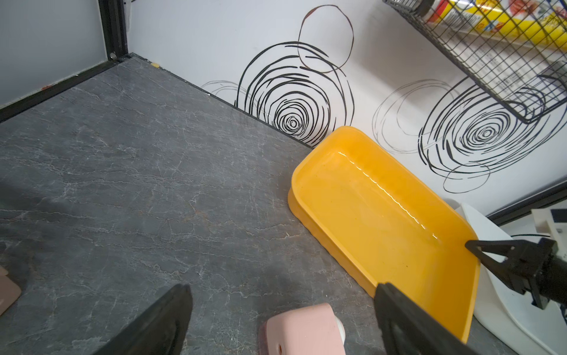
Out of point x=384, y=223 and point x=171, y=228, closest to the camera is point x=171, y=228.
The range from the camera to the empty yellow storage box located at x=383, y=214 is 0.442 m.
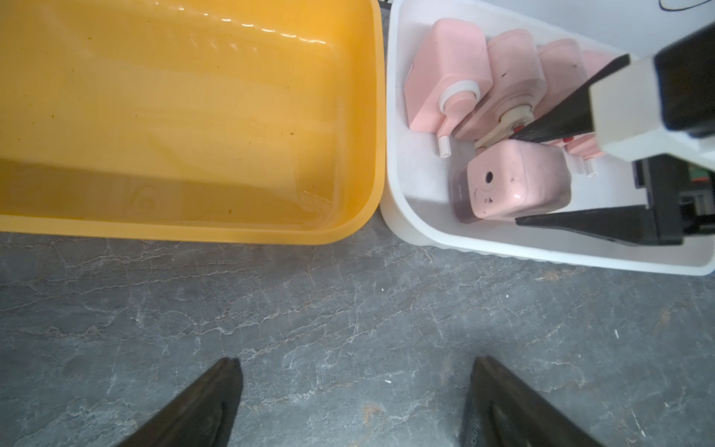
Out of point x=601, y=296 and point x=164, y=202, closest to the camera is point x=164, y=202.
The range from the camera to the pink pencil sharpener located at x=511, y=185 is 0.199 m.
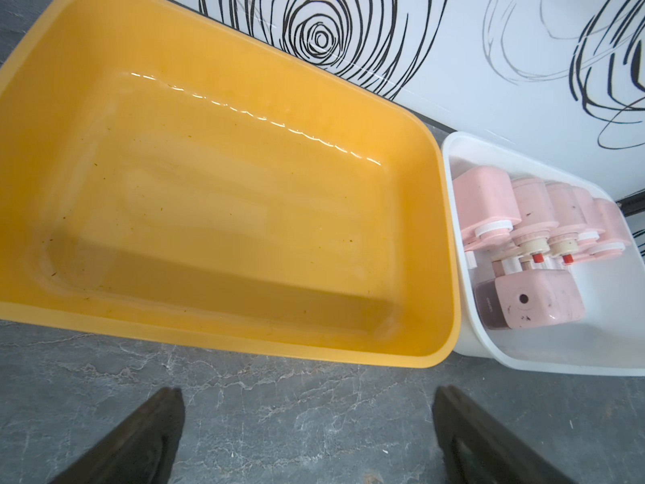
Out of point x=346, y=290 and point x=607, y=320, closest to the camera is point x=346, y=290.
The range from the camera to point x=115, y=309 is 0.193 m.
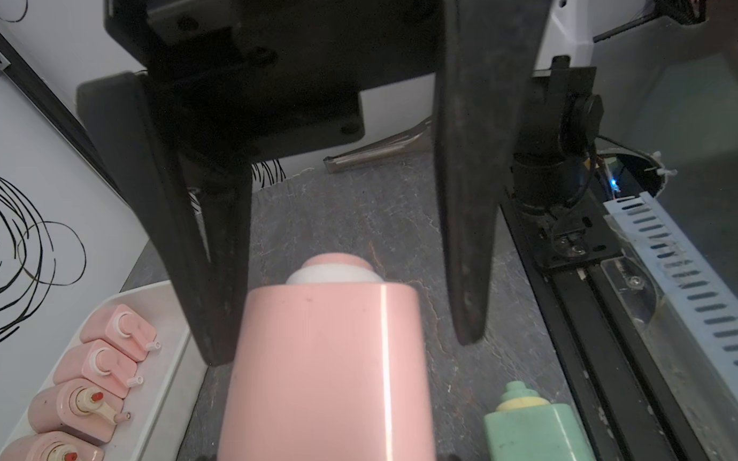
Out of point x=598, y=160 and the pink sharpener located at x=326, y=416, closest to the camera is the pink sharpener located at x=326, y=416.
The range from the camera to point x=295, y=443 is 0.077 m.
